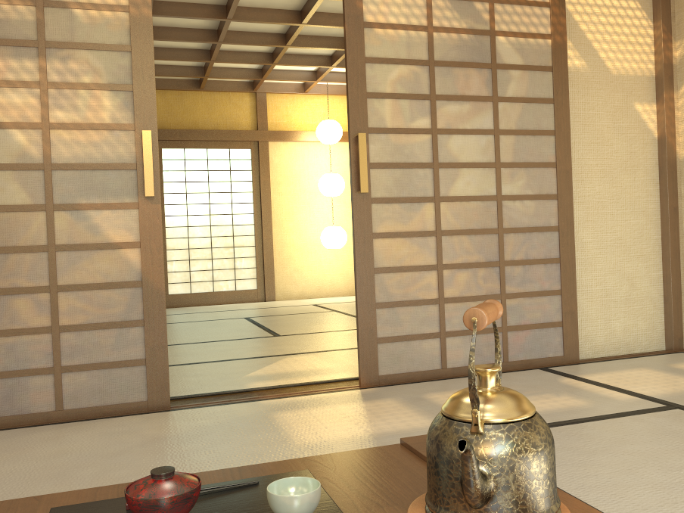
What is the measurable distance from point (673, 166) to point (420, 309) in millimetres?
1884

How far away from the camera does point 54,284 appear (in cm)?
300

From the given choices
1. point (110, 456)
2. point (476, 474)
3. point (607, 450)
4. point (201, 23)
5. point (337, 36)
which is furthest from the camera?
point (337, 36)

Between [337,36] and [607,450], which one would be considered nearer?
[607,450]

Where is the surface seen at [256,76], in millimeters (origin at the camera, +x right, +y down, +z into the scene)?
(-1095, -2294, 8585)

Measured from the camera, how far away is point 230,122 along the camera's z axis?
30.2ft

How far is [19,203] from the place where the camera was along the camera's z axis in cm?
297

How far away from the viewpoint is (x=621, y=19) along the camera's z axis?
4.02 m

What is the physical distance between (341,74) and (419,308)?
238 inches

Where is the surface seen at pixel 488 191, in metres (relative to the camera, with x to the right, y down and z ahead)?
(0.80, -0.35, 3.64)

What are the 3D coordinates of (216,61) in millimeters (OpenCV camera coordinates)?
(-1436, -2236, 7728)

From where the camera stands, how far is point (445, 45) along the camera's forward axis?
11.7 ft

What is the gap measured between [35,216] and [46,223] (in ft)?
0.17

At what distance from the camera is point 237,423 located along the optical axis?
282 centimetres

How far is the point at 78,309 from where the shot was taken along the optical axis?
3.04 meters

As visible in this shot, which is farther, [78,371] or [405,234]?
[405,234]

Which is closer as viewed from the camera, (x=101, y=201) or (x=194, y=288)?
(x=101, y=201)

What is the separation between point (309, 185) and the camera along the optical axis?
954 cm

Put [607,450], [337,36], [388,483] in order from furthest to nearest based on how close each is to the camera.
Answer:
[337,36] → [607,450] → [388,483]

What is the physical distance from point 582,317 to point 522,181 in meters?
0.92

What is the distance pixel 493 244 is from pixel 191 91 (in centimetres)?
649

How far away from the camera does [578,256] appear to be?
3927 millimetres

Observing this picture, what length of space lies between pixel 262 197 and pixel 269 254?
2.63 feet
